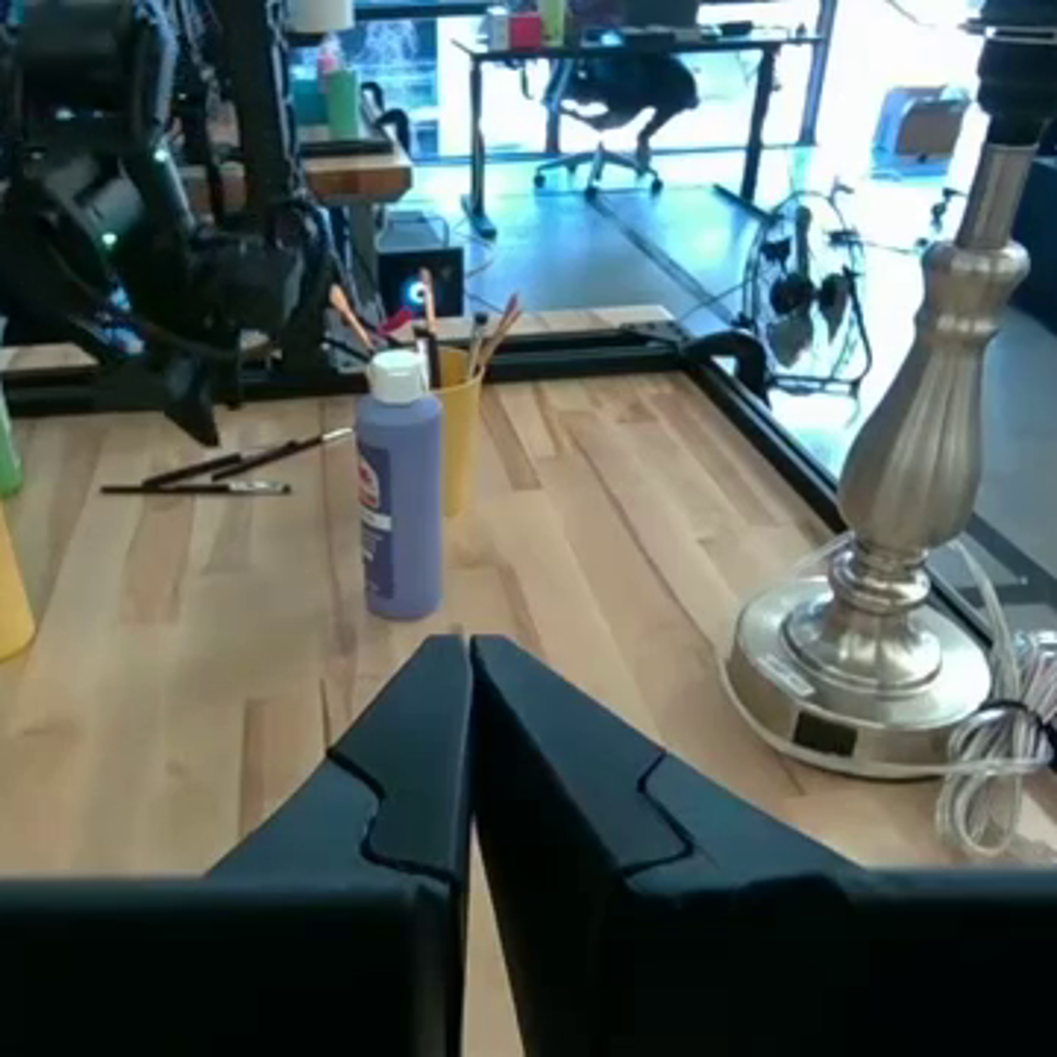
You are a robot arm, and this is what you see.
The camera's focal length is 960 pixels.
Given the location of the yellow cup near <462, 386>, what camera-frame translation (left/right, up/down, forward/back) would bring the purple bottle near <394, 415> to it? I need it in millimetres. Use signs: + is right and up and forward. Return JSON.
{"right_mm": 45, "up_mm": 32, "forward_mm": 108}
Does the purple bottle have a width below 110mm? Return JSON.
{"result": true}
